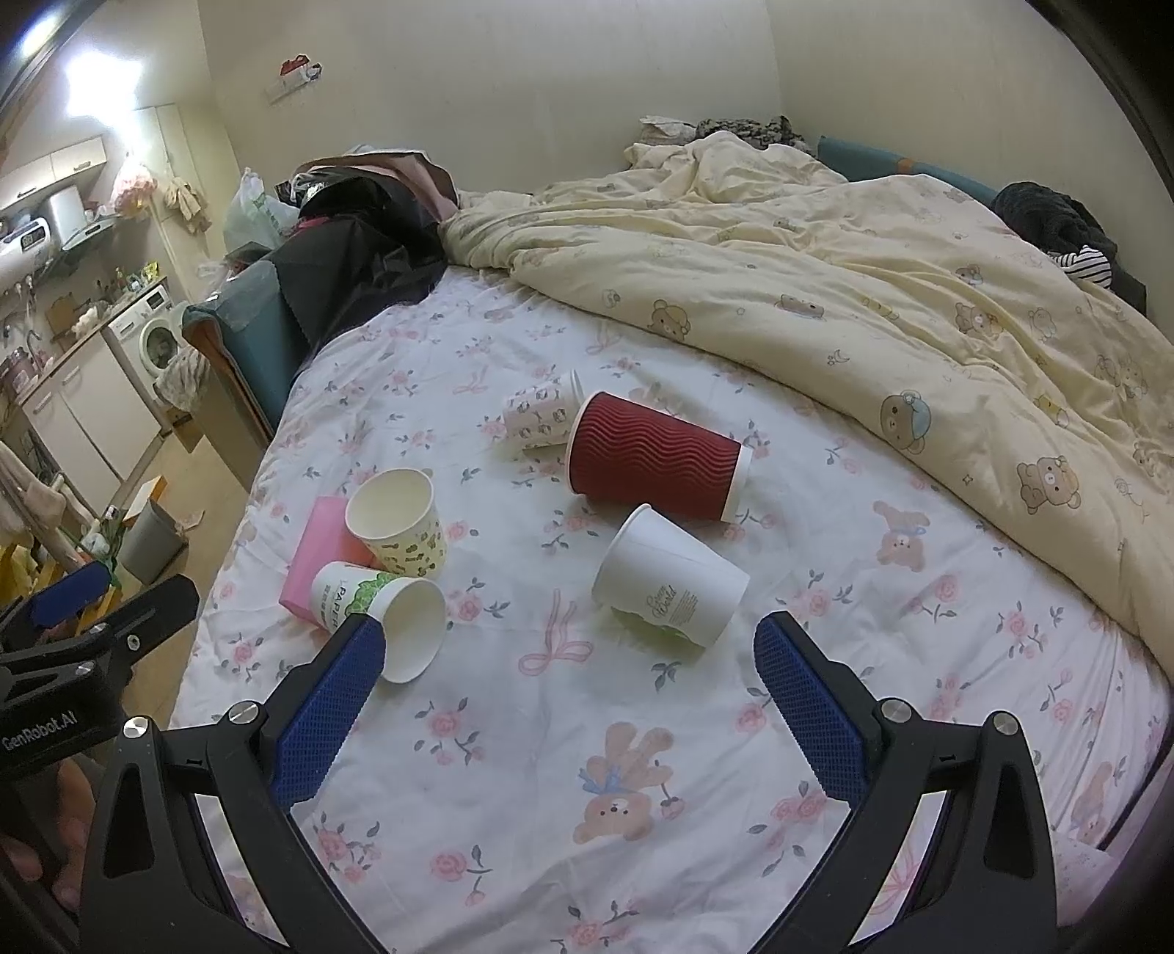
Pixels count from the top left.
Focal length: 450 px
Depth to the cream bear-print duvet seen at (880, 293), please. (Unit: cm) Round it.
I'd say 43cm.
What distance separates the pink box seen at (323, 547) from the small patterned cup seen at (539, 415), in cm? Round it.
About 21cm, straight-line.
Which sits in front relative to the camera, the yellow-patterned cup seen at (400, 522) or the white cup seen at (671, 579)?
It looks like the white cup is nearer.
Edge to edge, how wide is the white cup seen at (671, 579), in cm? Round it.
roughly 6cm
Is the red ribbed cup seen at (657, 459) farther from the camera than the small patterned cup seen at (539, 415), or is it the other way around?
The small patterned cup, I'd say.
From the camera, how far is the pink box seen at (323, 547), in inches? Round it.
It's roughly 12in from the lens.
